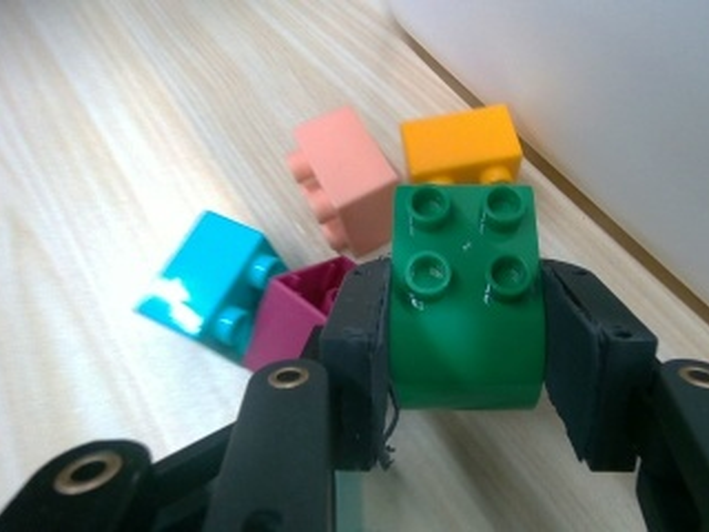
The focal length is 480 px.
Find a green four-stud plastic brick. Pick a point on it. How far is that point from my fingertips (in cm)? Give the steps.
Where the fingertips would meet: at (460, 293), depth ≈ 11.2 cm
Green four-stud plastic brick: at (464, 300), depth ≈ 9.4 cm
Ahead = object depth - fingertip depth = 9.4 - 11.2 = -1.8 cm
Right of the fingertips ≈ -0.1 cm
Down from the fingertips ≈ 0.0 cm
Total distance = √(ahead² + right² + down²) = √((-1.8)² + (-0.1)² + 0.0²) = 1.8 cm
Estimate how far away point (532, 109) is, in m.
0.14
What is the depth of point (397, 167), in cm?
16.8
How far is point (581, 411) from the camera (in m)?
0.08
